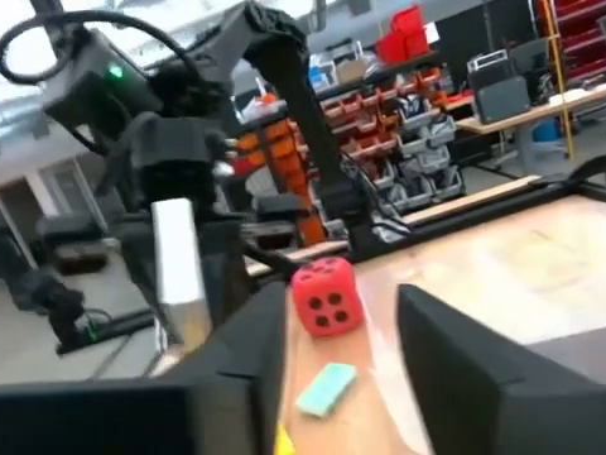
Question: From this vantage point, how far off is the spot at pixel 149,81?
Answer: approx. 31.8 cm

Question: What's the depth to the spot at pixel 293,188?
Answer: approx. 276.0 cm

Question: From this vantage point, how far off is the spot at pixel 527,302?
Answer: approx. 44.4 cm

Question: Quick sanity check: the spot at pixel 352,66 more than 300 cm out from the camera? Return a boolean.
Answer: false

